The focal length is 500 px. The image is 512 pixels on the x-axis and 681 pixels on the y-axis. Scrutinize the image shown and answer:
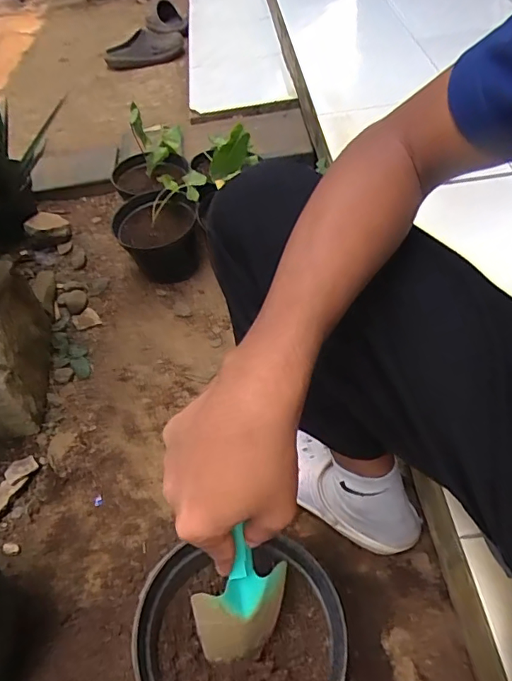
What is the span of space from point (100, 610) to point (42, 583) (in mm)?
97

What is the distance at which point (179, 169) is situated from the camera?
3.592 ft

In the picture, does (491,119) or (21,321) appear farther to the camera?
(21,321)

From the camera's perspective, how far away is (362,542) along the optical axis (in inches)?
26.90

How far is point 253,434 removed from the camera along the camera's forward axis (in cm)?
27.3

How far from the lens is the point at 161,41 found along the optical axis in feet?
4.974

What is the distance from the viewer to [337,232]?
12.74 inches

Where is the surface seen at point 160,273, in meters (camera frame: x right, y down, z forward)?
(-0.201, -0.141, 1.052)

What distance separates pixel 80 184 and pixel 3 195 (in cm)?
21.8

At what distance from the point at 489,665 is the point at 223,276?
0.457 m

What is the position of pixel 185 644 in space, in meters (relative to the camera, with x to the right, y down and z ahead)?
(-0.066, 0.285, 0.462)

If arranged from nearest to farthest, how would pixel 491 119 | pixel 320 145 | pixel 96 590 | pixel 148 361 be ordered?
1. pixel 491 119
2. pixel 96 590
3. pixel 148 361
4. pixel 320 145

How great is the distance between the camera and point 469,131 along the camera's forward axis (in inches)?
12.03

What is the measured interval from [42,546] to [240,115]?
3.655 ft

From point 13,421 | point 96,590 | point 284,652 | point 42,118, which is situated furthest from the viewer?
point 42,118

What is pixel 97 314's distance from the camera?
999mm

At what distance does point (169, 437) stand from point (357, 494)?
0.379 metres

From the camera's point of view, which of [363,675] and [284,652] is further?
[363,675]

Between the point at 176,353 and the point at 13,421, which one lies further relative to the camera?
the point at 176,353

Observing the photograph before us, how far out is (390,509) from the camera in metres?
0.630

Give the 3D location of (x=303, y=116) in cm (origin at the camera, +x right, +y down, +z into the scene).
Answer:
(13.3, -62.9, 141.6)

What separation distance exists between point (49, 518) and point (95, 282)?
19.91 inches

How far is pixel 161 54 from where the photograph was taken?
150.6 centimetres
